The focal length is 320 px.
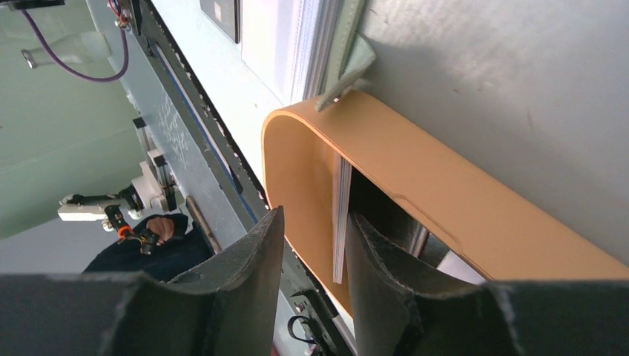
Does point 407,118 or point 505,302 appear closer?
point 505,302

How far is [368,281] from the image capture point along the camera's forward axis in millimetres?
90

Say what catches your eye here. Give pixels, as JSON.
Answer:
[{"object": "pale card", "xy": [341, 223]}]

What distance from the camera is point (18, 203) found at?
1578 millimetres

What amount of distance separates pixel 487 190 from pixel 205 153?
1.303 ft

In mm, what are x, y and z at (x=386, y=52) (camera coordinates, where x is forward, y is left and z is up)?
(134, -29, 53)

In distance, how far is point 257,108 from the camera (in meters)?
0.261

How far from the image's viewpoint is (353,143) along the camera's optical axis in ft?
0.391

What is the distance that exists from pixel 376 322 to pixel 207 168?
438 millimetres

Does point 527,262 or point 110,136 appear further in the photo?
point 110,136

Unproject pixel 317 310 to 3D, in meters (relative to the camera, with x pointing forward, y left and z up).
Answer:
(0.338, -0.001, -0.140)

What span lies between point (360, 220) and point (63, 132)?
173.0cm

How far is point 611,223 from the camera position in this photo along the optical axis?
3.73 inches

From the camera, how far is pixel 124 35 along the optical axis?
1.727 feet

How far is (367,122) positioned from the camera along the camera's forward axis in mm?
131

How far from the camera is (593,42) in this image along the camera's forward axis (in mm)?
81

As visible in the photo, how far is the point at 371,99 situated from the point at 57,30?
4.105 feet

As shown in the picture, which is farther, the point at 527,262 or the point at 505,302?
the point at 527,262
